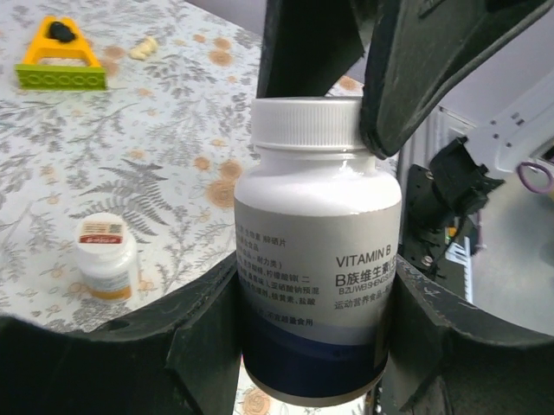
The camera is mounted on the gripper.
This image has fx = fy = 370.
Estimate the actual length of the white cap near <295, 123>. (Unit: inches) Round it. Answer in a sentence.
Physically, the white cap near <295, 123> is about 1 inch in length.

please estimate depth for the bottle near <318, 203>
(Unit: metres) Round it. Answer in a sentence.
From the viewpoint of this photo, the bottle near <318, 203> is 0.09 metres away.

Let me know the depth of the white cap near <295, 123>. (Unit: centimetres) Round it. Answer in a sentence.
Looking through the camera, the white cap near <295, 123> is about 9 centimetres away.

